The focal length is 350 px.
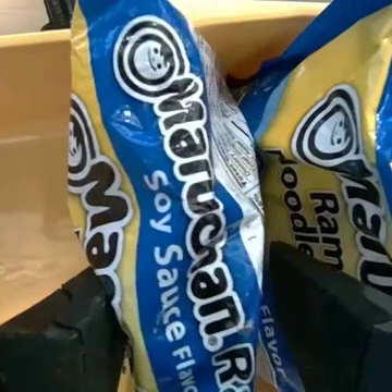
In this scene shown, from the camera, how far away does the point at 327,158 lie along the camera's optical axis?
87 mm

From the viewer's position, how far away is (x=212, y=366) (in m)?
0.078

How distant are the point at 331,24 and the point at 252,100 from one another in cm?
3.0

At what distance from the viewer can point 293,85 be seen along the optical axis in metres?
0.096

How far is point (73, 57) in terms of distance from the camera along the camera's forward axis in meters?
0.069

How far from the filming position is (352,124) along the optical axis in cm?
8.1

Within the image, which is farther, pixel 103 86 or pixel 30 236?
pixel 30 236

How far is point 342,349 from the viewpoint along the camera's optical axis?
70 mm

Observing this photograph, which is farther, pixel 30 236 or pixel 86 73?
pixel 30 236

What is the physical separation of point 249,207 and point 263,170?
0.101ft

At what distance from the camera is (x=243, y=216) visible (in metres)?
0.076

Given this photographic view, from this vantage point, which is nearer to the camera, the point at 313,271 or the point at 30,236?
the point at 313,271

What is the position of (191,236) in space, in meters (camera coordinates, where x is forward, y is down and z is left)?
(0.072, 0.008, 0.001)

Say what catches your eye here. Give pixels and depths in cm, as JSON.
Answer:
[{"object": "yellow-blue soy sauce packet", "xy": [166, 186], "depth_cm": 7.1}]

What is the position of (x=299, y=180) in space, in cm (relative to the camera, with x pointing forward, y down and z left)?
(9.9, -0.4, -2.8)

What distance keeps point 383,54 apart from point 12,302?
18.1 cm

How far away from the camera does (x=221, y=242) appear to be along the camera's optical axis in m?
0.075
